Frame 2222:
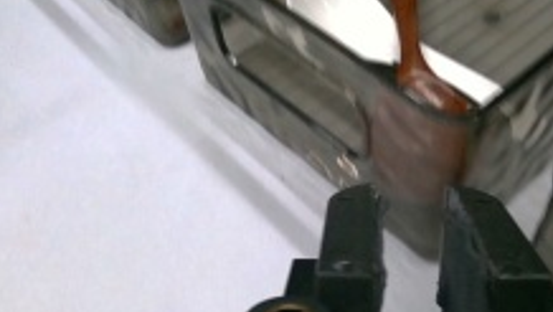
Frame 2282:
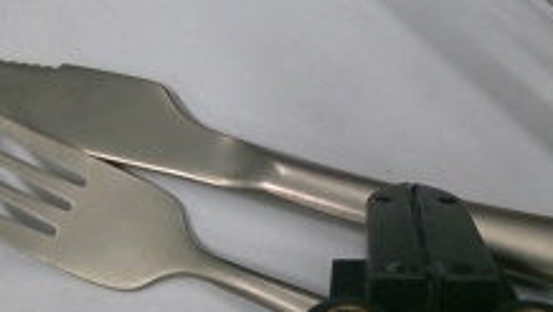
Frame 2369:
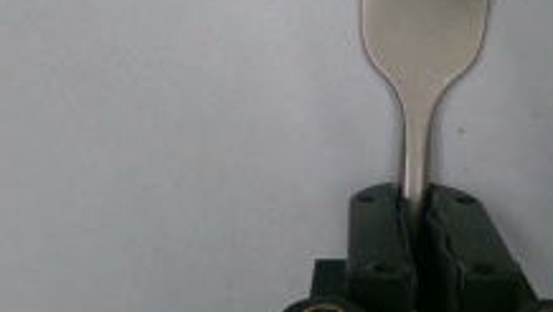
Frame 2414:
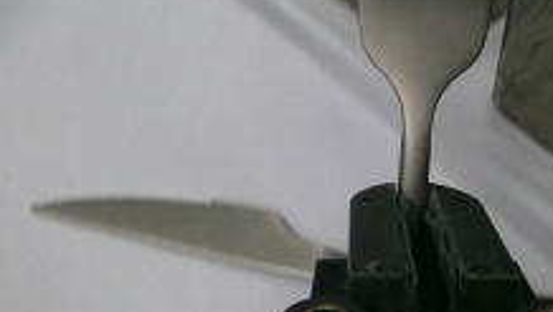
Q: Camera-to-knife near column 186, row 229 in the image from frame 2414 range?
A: 19.8 cm.
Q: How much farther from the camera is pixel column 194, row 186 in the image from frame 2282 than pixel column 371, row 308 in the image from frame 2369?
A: 5.0 cm.
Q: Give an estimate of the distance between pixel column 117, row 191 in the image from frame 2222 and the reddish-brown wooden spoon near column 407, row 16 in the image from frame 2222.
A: 14.9 cm.
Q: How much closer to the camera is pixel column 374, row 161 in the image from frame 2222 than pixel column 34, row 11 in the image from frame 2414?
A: 10.8 cm.
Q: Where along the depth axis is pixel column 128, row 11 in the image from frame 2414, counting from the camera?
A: 27.1 cm.
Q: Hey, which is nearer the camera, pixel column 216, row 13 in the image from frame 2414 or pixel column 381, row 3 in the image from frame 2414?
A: Pixel column 381, row 3 in the image from frame 2414.
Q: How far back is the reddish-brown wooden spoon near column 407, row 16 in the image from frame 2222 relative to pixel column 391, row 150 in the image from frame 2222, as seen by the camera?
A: 8.9 cm.
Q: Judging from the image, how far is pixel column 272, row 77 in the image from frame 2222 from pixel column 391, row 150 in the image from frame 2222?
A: 11.4 cm.
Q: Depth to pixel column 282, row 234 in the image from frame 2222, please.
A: 20.9 cm.
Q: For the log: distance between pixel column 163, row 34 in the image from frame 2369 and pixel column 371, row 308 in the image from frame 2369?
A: 6.5 cm.
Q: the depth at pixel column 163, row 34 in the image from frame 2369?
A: 10.7 cm.
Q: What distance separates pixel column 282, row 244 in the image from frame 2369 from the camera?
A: 10.6 cm.
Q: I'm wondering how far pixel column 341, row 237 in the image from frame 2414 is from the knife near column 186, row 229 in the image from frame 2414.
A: 5.5 cm.
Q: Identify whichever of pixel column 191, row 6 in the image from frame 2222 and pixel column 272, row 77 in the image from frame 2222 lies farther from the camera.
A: Pixel column 272, row 77 in the image from frame 2222.
